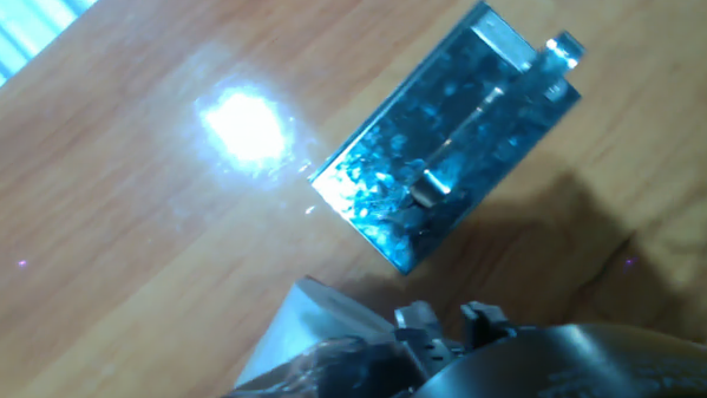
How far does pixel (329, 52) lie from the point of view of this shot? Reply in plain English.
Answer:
It's 15.0 inches away.
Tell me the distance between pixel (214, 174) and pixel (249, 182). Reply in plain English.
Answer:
Close to 1.0 inches.
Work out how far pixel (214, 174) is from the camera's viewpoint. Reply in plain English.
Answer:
The camera is 14.9 inches from pixel (214, 174).
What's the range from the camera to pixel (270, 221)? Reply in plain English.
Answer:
The depth is 15.1 inches.
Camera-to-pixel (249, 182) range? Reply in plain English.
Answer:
Pixel (249, 182) sits about 15.0 inches away.
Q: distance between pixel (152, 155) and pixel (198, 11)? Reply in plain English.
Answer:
Around 4.1 inches, point to point.
